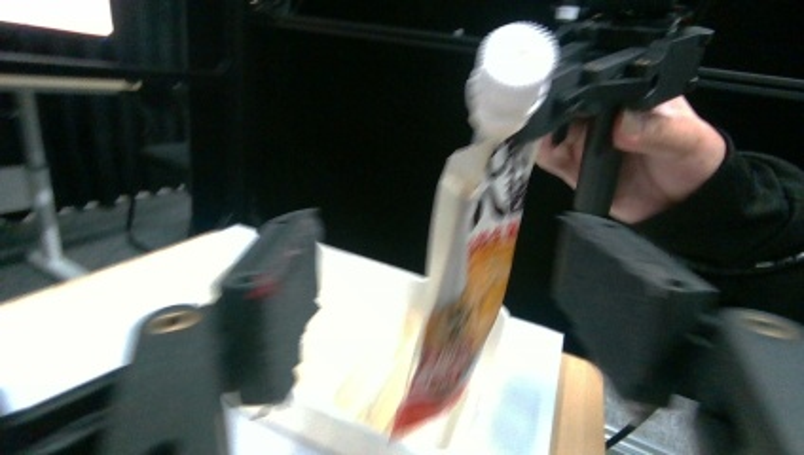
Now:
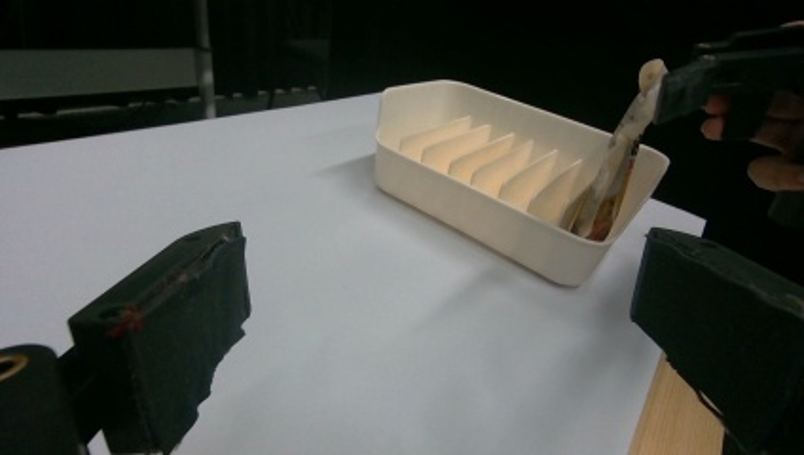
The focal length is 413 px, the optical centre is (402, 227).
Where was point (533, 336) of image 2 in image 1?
out of view
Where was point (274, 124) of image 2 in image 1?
[79, 307]
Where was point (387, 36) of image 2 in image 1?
[251, 144]
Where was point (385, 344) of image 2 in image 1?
out of view
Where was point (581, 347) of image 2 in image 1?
out of view
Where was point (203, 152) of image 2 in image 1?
out of view
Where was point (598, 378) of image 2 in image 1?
out of view
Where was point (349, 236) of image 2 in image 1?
out of view
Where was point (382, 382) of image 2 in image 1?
out of view
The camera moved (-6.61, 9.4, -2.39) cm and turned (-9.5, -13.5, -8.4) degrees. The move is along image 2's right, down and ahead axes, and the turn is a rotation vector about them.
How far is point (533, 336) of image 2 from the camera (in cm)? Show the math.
Match in image 1: out of view, so can't triangulate
Depth: about 27.4 cm
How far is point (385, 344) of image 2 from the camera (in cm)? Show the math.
Match in image 1: out of view, so can't triangulate
Depth: about 24.8 cm
